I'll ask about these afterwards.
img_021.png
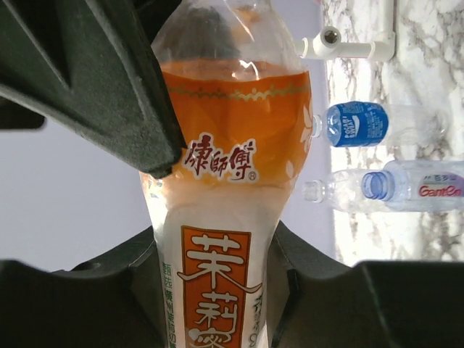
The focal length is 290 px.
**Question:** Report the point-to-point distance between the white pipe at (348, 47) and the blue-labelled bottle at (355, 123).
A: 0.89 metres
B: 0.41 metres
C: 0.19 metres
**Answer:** C

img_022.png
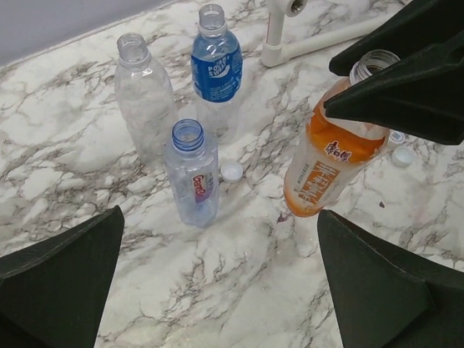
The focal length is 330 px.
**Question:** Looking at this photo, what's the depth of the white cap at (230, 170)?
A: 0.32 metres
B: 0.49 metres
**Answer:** B

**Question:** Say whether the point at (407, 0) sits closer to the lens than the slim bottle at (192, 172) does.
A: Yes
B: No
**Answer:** B

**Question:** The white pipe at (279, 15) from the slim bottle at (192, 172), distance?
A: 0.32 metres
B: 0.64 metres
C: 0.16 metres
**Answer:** A

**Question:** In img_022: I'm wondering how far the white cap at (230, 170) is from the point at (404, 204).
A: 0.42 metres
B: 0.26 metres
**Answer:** B

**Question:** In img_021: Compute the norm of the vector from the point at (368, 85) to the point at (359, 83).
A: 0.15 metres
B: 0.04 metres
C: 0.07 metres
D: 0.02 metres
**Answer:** B

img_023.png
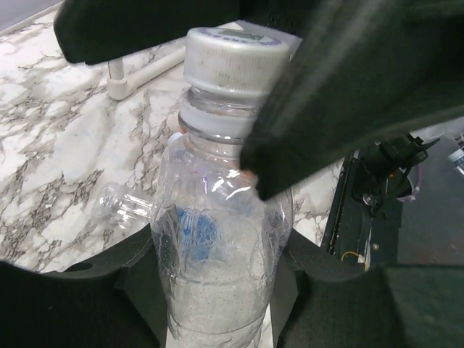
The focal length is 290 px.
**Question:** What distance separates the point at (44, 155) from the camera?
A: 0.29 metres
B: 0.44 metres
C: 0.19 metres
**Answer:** B

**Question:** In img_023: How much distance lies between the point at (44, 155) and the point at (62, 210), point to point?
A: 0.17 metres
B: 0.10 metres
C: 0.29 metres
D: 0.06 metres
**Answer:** B

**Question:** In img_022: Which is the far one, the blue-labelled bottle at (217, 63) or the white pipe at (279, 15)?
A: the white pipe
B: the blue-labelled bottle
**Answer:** A

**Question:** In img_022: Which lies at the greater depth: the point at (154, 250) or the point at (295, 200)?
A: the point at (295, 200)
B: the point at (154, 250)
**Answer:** B

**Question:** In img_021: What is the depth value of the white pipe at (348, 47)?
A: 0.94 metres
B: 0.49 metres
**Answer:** B

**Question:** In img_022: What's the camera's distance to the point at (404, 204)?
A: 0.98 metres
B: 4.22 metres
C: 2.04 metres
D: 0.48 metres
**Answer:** D

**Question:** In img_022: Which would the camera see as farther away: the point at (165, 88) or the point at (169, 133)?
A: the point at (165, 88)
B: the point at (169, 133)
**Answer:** B

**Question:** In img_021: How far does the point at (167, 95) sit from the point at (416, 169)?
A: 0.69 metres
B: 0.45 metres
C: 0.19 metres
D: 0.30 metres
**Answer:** D

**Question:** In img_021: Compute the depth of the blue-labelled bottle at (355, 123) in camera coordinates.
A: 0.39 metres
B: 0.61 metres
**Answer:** A

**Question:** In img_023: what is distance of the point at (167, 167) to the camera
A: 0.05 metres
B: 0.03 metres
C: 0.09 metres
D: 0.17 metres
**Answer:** C

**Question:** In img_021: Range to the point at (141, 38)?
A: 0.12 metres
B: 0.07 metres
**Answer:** B

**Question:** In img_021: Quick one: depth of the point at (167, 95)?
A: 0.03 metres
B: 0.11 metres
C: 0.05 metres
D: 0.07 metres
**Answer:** D

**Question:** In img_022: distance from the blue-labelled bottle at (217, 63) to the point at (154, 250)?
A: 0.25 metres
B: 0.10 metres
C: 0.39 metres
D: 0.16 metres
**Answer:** A

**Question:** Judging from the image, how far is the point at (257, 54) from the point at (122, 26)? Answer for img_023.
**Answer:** 0.05 metres

